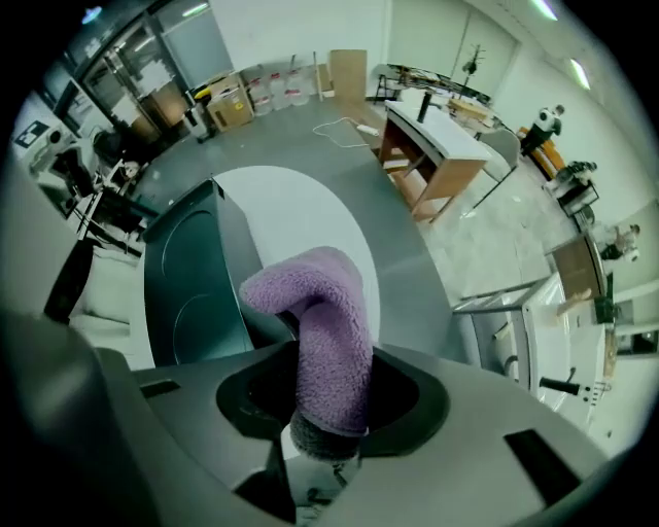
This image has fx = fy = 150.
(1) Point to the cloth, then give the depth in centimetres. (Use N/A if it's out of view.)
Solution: (320, 310), 7.9 cm
